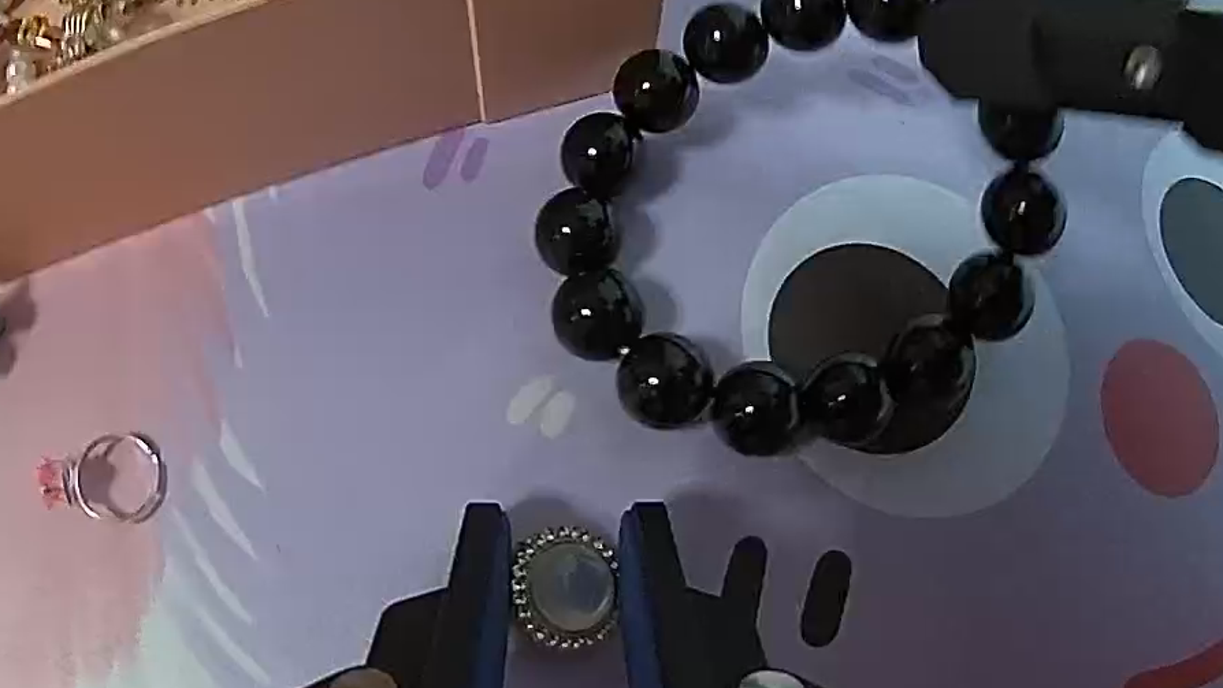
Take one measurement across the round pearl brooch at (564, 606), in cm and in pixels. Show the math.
True span: about 2.1 cm
Opposite edges: (564, 525), (564, 654)
Span in pixels = 654 - 525 = 129 px
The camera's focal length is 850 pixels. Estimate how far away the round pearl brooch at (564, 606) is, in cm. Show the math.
Distance = focal length * true span / span in pixels = 850 * 2.1 / 129 = 13.8 cm
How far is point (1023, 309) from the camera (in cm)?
13.0
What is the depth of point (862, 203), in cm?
15.8
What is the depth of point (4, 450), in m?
0.14
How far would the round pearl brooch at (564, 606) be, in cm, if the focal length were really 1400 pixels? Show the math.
Distance = focal length * true span / span in pixels = 1400 * 2.1 / 129 = 22.8 cm
